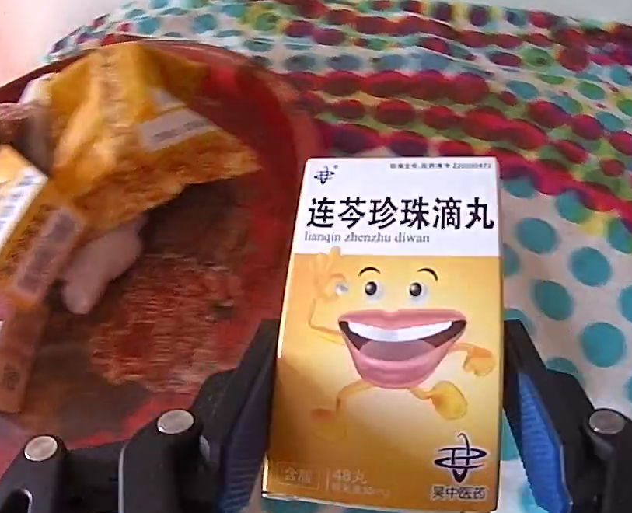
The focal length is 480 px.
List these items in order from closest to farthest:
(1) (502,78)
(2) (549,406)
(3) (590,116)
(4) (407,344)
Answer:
(2) (549,406), (4) (407,344), (3) (590,116), (1) (502,78)

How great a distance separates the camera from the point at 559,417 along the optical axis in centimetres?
7.3

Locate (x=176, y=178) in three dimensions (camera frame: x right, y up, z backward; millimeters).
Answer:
(-69, 37, -226)

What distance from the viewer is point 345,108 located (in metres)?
0.308

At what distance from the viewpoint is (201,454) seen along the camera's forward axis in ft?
0.252

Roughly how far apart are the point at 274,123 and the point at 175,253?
0.307 feet

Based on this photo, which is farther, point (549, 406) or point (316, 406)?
point (316, 406)

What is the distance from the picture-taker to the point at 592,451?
6.6cm

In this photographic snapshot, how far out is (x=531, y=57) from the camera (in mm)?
337

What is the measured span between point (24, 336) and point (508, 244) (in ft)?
0.821

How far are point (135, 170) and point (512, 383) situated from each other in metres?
0.190

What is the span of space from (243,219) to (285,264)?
0.128 ft

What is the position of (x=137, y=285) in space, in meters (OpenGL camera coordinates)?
(-0.092, -0.017, -0.235)

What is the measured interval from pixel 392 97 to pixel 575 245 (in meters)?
0.161

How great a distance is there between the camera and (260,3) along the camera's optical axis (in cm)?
39.3

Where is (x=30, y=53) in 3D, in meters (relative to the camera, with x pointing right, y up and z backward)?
(-0.470, 0.299, -0.614)

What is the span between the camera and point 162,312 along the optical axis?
0.738 feet

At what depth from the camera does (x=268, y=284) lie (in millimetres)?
229

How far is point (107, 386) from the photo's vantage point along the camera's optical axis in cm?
20.3

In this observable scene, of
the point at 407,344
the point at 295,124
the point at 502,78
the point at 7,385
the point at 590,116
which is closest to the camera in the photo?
the point at 407,344

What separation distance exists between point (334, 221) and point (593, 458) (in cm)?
7.7

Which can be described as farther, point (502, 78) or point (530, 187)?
point (502, 78)

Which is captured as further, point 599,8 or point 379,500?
point 599,8
